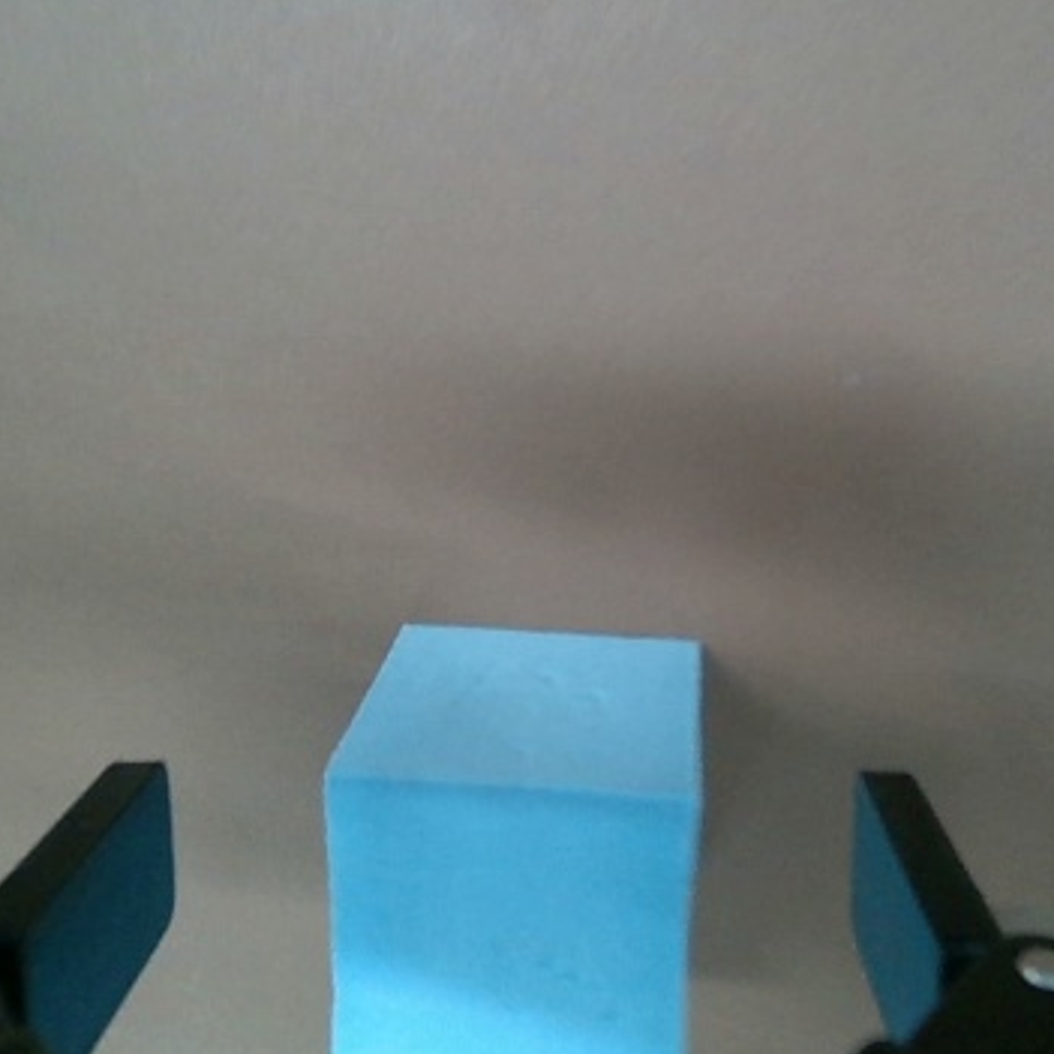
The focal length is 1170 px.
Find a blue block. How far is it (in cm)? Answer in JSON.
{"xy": [514, 788], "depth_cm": 17.8}
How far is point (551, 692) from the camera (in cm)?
21.1
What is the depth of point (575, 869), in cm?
17.9
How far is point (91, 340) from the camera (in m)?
0.234
